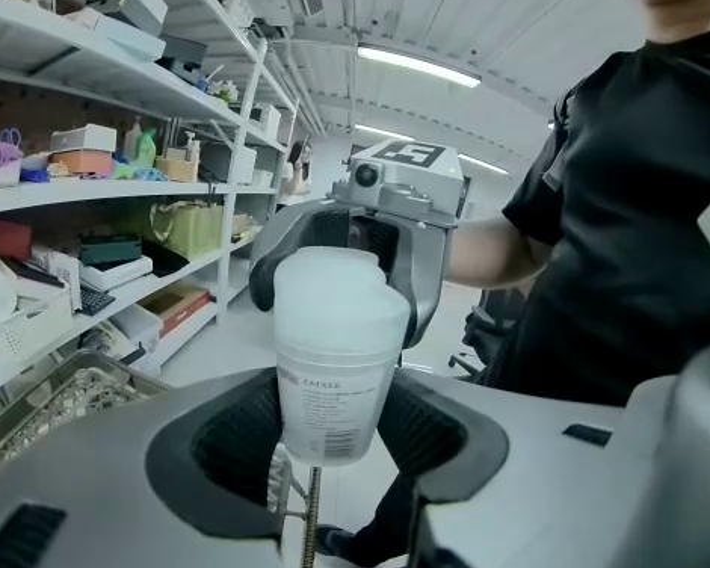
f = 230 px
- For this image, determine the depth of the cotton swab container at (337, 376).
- approximately 8.3 centimetres
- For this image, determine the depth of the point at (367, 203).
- approximately 16.3 centimetres
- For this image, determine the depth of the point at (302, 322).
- approximately 7.9 centimetres
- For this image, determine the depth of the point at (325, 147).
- approximately 446.2 centimetres
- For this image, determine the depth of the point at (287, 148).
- approximately 192.4 centimetres
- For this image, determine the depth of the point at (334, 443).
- approximately 10.0 centimetres
